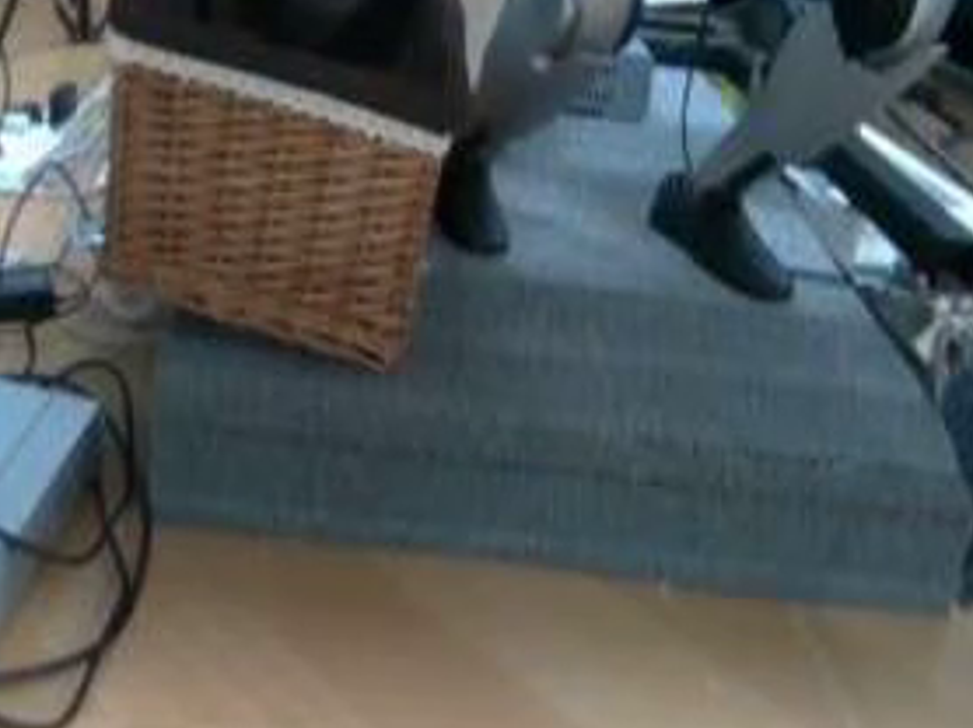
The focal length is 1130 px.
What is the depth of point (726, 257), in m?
1.29
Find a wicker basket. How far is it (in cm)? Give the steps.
Pixel: (271, 204)
Edges: (112, 163), (421, 253)
Size in the image = sqrt((421 - 112)^2 + (253 - 163)^2) = 322 px
Real size: about 28.5 cm
Depth = focal length * real size / size in the image = 1130 * 28.5 / 322 = 100.0 cm
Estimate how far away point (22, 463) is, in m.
1.02
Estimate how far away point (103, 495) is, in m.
1.07
